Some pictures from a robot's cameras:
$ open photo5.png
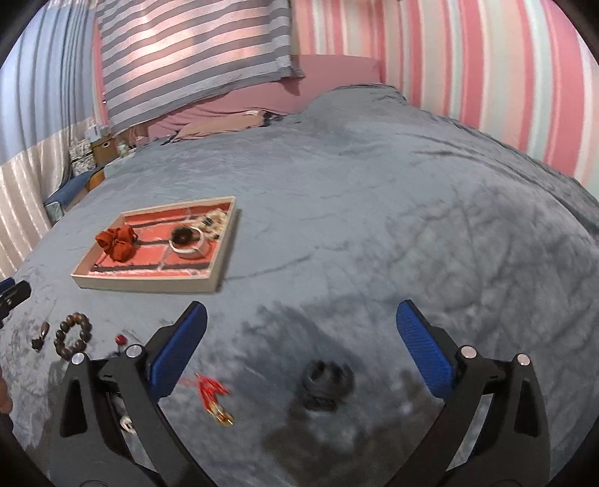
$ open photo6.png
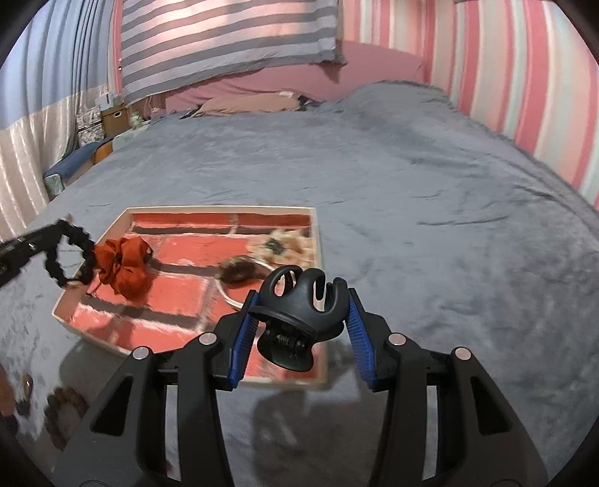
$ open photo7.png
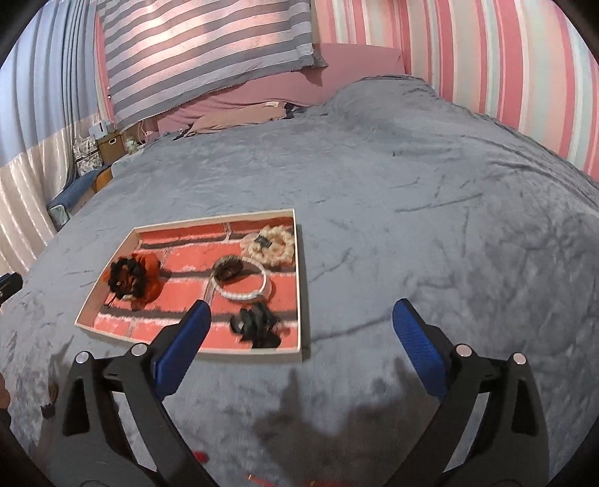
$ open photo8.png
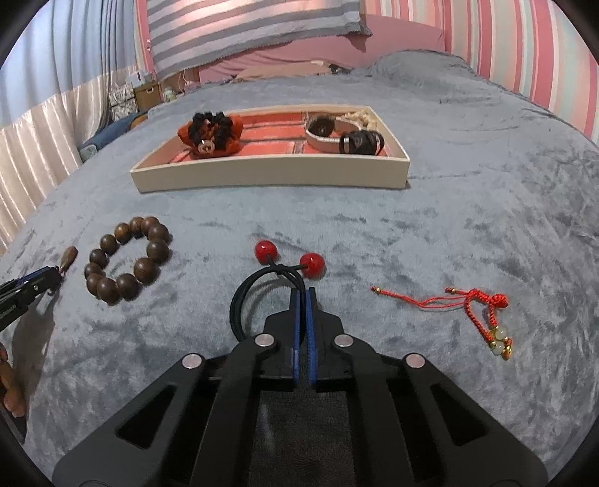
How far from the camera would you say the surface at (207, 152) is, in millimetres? approx. 285 millimeters
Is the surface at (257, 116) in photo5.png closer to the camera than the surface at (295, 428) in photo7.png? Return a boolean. false
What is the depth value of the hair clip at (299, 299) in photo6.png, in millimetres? approx. 97 millimeters
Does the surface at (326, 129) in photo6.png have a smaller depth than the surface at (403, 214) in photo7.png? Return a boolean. false
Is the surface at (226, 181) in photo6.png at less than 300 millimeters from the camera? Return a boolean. false
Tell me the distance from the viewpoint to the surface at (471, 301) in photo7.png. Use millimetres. approx. 216 millimeters
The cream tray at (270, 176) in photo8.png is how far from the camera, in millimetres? approx. 225 millimeters
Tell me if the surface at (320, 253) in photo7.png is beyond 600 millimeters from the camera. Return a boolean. false
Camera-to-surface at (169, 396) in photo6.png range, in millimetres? approx. 149 millimeters
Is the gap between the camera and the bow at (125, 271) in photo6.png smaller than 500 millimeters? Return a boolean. true
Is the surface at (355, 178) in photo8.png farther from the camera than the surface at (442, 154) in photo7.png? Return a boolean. false
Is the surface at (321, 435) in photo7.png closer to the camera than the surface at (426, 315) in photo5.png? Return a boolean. true
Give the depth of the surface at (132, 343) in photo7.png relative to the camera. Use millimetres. approx. 197 millimeters
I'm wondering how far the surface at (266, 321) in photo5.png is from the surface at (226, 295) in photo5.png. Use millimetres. approx. 79 millimeters
